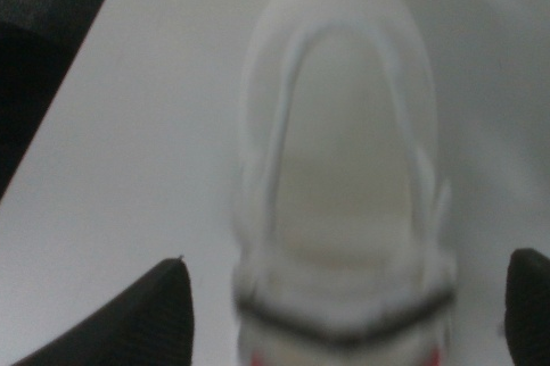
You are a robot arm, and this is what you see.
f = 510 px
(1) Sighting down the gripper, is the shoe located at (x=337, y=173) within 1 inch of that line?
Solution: Yes.
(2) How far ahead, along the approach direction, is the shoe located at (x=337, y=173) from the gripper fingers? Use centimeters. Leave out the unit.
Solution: 3.8
